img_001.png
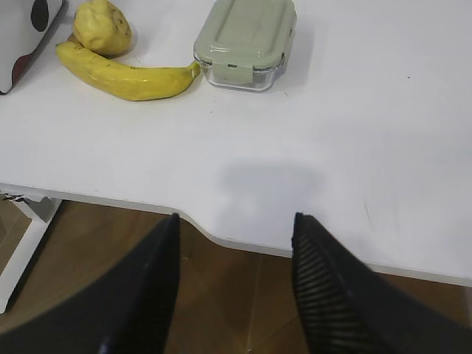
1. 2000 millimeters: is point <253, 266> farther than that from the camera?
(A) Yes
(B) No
(B) No
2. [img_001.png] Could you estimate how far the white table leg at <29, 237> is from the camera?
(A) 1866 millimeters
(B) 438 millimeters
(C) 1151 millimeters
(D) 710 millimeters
(C) 1151 millimeters
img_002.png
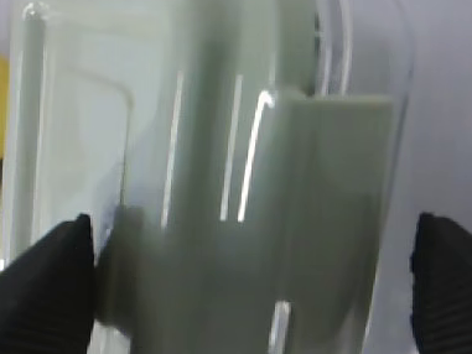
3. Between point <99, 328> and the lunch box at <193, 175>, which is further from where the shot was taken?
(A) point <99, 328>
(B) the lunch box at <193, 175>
(A) point <99, 328>
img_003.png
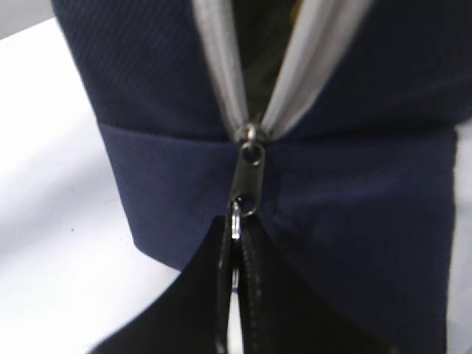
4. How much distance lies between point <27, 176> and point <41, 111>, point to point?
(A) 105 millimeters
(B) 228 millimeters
(A) 105 millimeters
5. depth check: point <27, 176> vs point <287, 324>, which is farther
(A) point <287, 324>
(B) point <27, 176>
(B) point <27, 176>
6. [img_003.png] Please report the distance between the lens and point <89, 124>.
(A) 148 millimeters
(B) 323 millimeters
(B) 323 millimeters
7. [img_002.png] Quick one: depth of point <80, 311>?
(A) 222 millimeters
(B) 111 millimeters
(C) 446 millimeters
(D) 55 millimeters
(B) 111 millimeters
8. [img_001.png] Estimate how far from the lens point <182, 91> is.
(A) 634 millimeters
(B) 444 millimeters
(B) 444 millimeters
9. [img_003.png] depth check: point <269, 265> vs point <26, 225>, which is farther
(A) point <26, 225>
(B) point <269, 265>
(A) point <26, 225>
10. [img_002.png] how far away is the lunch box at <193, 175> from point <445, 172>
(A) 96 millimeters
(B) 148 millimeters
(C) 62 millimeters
(C) 62 millimeters
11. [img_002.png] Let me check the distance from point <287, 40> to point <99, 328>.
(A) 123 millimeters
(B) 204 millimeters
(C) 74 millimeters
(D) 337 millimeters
(C) 74 millimeters
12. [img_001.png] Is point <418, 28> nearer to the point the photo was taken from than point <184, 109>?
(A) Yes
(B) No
(B) No
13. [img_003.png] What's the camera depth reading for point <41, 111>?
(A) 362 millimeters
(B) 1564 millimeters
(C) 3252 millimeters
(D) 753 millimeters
(A) 362 millimeters
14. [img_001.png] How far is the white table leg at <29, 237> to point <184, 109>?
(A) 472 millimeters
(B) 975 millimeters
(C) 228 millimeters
(B) 975 millimeters
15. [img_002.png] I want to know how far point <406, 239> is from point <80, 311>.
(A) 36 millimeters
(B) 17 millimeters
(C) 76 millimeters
(C) 76 millimeters
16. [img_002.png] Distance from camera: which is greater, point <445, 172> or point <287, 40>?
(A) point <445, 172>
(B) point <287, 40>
(A) point <445, 172>
